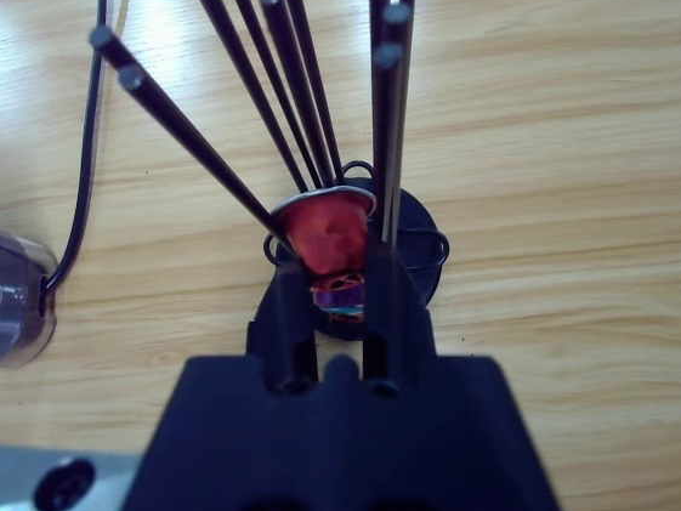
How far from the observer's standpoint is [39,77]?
30.6 cm

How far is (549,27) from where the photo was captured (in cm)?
27.7

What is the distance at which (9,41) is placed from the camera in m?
0.320

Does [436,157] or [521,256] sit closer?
[521,256]

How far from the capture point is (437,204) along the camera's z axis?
0.250m

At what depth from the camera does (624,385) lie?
21.3cm

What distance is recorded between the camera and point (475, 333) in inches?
8.95

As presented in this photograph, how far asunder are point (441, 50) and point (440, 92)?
3.7 cm

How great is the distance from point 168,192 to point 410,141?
0.182m

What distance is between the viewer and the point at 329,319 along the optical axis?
0.215 m

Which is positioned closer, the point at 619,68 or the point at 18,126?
the point at 619,68

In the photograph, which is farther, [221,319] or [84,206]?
[84,206]

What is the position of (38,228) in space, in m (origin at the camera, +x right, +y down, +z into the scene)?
(-0.229, -0.020, 0.270)

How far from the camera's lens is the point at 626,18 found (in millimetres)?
274

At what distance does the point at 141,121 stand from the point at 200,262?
0.420 ft

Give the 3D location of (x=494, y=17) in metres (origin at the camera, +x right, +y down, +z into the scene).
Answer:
(0.118, -0.182, 0.283)

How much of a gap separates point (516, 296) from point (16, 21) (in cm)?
48.8
